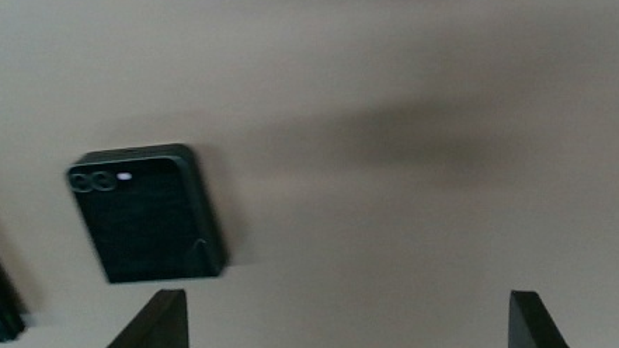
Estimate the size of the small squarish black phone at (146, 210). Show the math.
True span ≈ 8.4 cm
Edges: (125, 148), (170, 280)
Span in pixels = √((170 - 125)² + (280 - 148)²) = 139 px
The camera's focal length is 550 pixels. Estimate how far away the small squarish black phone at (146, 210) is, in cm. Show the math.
Depth = focal length · true span / span in pixels = 550 · 8.4 / 139 = 33.2 cm
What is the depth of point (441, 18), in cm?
26.4
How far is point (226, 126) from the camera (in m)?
0.297
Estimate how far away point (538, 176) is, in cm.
29.2
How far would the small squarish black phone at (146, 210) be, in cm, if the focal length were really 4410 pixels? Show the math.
Depth = focal length · true span / span in pixels = 4410 · 8.4 / 139 = 266.5 cm
